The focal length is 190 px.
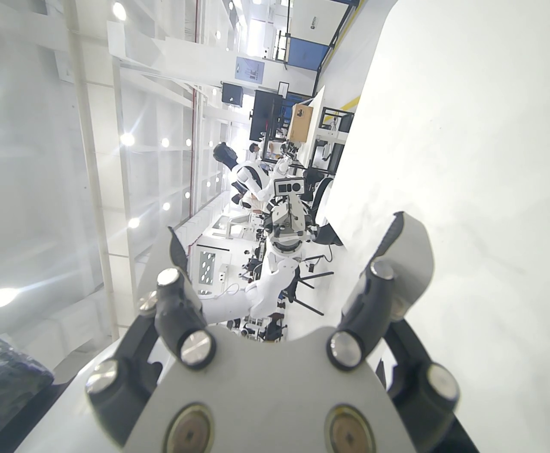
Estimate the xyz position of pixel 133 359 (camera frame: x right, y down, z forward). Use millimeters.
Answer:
(-58, 55, 71)

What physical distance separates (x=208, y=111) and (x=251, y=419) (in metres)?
6.030

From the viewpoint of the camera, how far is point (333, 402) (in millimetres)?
54

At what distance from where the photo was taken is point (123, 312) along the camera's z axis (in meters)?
3.836

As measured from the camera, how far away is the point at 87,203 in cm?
323.6

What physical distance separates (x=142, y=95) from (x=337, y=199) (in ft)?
14.600

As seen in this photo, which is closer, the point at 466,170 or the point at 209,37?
the point at 466,170

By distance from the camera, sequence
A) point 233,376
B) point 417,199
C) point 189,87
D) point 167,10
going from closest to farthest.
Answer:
point 233,376, point 417,199, point 167,10, point 189,87

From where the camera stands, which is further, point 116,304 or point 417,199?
point 116,304

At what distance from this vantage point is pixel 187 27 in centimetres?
402.2

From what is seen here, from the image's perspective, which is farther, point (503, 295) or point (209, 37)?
point (209, 37)

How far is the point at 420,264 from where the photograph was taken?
81 mm

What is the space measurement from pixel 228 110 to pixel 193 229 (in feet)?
11.097

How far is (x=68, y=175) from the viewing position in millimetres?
2897

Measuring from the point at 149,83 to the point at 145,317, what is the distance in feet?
15.884

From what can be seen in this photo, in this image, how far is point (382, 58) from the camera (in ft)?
1.598

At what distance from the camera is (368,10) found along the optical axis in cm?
244.3

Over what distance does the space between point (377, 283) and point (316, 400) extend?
0.133 ft

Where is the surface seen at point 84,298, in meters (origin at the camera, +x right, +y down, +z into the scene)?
(-3.753, 1.597, 3.506)

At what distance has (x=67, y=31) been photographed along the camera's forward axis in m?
2.426

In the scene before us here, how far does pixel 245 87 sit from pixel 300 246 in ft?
15.296

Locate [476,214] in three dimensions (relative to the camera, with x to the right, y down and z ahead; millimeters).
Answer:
(201, 3, 206)

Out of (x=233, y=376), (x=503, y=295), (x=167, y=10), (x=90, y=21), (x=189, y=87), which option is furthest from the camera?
(x=189, y=87)
